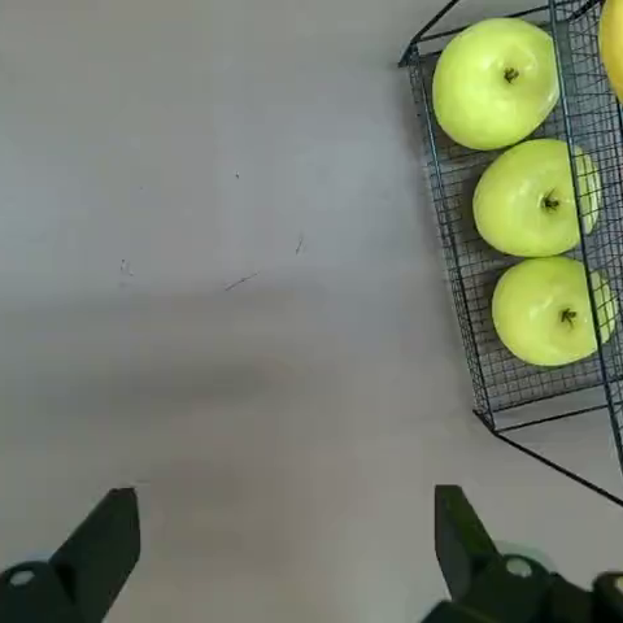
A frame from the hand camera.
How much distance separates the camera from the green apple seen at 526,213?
Estimated at 17.5in.
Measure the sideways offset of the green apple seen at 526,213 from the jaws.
It comes to 7.6in right.
